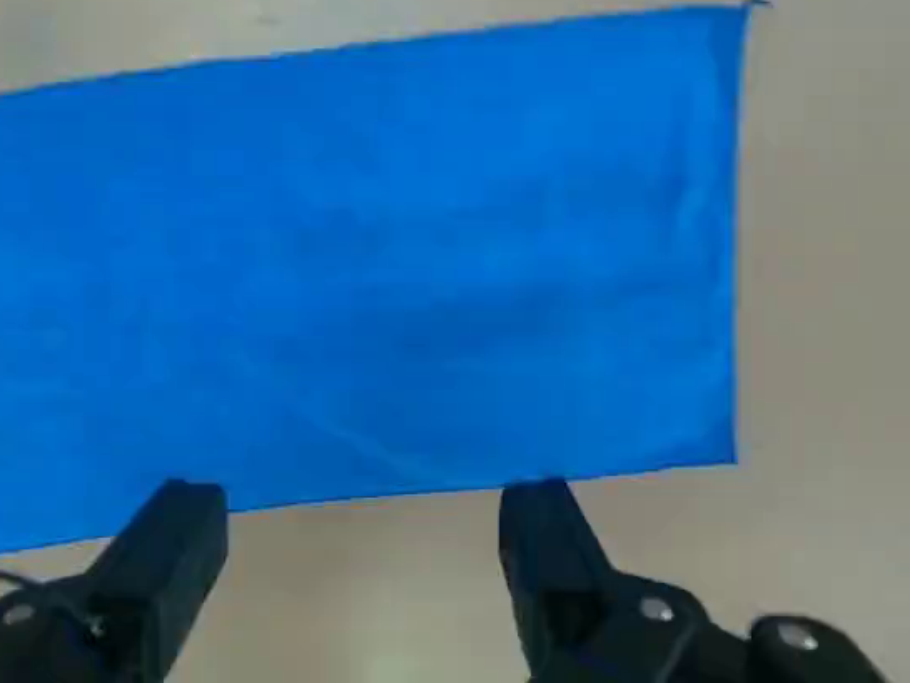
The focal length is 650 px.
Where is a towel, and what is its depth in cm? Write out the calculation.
Location: (319, 249)
Endpoints: (279, 57), (336, 499)
Apparent span = sqrt((336 - 279)**2 + (499 - 57)**2) = 446 px
Actual span ~ 33.7 cm
Distance = focal length * actual span / apparent span = 650 * 33.7 / 446 = 49.1 cm
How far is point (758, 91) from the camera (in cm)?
44.4
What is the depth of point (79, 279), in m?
0.459
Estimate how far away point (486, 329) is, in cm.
48.3
